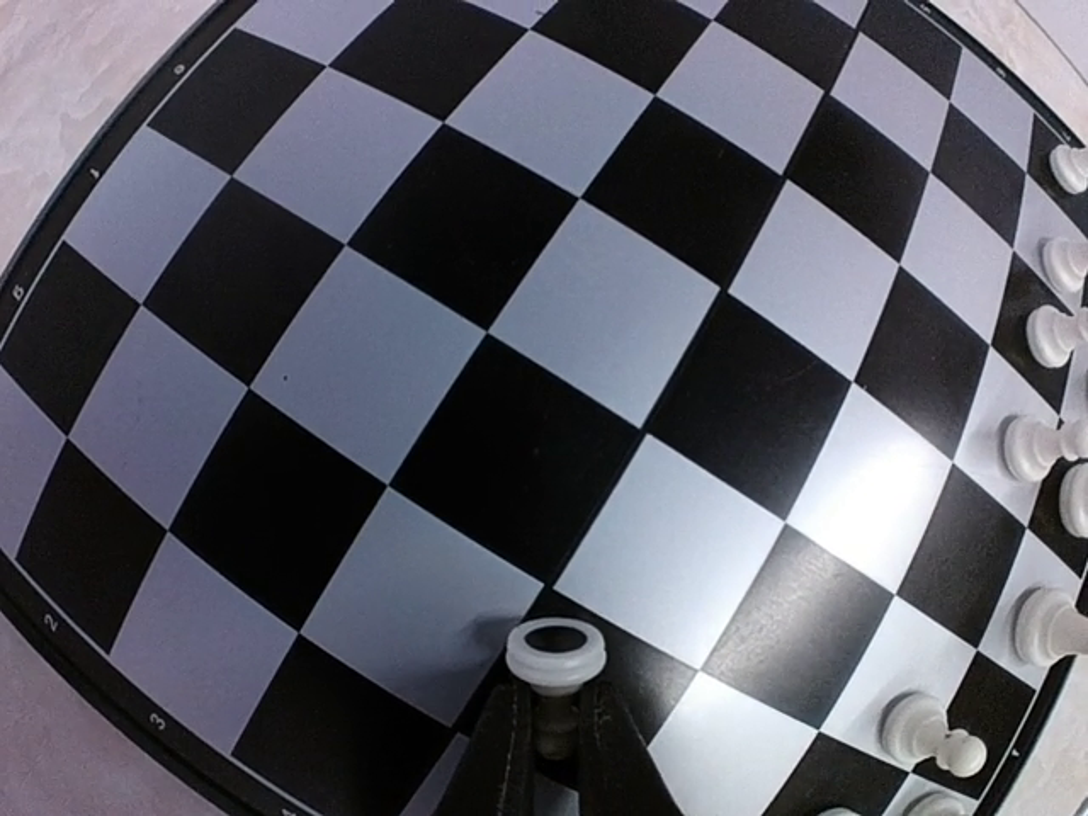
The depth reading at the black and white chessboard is 10.2 cm.
